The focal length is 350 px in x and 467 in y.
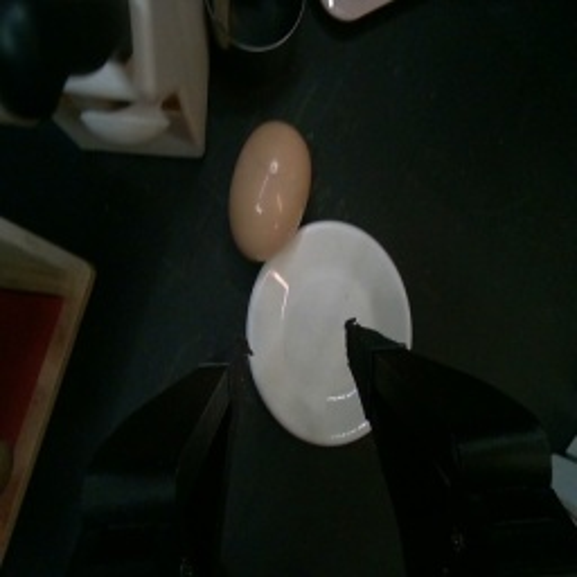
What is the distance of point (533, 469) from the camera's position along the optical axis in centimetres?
7.1

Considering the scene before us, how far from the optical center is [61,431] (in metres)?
0.211

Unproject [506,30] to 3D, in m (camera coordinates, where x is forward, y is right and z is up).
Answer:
(0.260, 0.160, 0.145)

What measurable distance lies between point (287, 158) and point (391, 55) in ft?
0.385

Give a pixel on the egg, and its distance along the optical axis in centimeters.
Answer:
(271,185), 19.1 centimeters

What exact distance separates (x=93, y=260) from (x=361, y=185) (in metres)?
0.179

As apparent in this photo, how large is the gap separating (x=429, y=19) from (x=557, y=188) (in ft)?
0.434

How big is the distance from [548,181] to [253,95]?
0.717 ft

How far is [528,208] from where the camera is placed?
25.4cm

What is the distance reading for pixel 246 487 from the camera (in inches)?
8.61

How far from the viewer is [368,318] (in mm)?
223

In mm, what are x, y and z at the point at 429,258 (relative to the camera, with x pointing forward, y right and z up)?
(247, 98, 17)

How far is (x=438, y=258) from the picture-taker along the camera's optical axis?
0.248 m

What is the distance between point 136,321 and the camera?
0.715 ft

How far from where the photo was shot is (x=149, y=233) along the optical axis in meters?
0.223
